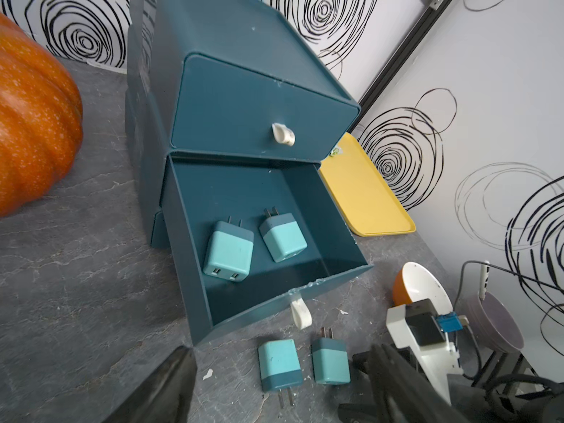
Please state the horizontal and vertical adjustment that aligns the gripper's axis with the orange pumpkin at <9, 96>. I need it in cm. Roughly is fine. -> It's 22 cm left and 8 cm up.
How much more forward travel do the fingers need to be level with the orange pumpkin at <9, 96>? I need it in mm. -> Still 150 mm.
